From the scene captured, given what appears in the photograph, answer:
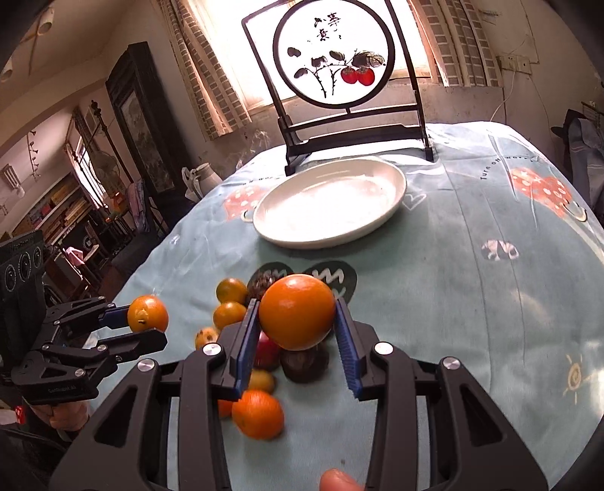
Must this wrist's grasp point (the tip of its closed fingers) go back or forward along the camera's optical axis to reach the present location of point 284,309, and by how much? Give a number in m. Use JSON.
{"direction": "back", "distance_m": 0.028}

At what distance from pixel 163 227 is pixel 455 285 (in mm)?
2404

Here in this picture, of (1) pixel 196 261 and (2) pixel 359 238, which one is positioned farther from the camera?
(1) pixel 196 261

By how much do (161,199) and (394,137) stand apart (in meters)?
1.892

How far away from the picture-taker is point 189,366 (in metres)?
0.067

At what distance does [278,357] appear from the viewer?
0.198 metres

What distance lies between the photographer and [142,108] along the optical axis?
113.8cm

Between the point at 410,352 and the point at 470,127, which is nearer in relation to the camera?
the point at 410,352

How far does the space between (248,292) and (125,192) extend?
91.30 inches

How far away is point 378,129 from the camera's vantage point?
1.571 ft

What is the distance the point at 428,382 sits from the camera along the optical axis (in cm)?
6.2

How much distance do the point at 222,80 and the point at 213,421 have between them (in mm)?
1401

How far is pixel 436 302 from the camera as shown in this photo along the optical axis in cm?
18.9

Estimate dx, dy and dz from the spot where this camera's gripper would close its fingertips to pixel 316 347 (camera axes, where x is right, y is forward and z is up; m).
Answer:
(0.013, 0.052, -0.048)

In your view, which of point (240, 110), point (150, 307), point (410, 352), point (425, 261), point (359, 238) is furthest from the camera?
point (240, 110)

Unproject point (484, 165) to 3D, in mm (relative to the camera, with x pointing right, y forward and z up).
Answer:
(342, 308, 150)

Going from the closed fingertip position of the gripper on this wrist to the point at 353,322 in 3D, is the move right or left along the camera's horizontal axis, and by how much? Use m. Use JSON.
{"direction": "right", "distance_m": 0.022}

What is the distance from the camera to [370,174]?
16.00 inches

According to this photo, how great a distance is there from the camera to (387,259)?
0.844ft

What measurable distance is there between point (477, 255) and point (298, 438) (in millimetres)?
254

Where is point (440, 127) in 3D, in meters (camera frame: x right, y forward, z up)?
(0.395, 0.500, 0.334)

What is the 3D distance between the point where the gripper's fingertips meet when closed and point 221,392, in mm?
72

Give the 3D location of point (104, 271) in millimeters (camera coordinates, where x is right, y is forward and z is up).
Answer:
(-3015, 2640, -382)

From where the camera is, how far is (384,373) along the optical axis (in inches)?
2.67

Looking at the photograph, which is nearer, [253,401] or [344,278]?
[253,401]

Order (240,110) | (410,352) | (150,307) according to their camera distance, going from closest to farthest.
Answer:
1. (150,307)
2. (410,352)
3. (240,110)

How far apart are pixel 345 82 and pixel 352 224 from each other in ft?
1.174
